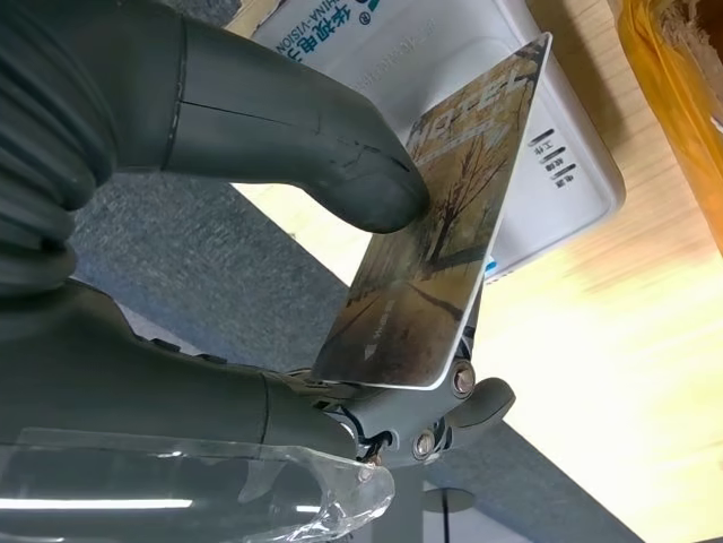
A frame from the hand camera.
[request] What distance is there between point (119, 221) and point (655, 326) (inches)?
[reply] About 47.7 inches.
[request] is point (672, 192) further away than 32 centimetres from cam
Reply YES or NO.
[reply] NO.
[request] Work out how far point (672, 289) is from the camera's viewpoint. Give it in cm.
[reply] About 23.3 centimetres.
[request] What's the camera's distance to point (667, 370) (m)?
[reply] About 0.277 metres.
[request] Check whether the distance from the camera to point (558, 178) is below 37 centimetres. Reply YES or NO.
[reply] YES.
